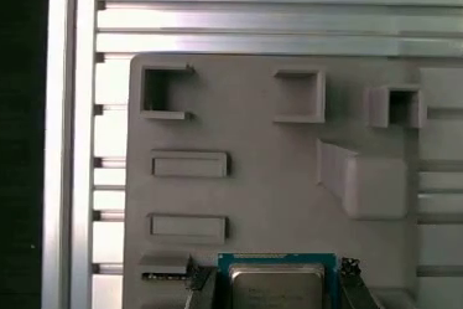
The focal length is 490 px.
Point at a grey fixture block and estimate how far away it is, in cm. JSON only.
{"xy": [368, 183], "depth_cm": 22.7}
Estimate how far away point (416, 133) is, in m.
0.37
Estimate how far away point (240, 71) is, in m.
0.37
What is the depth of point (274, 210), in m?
0.36
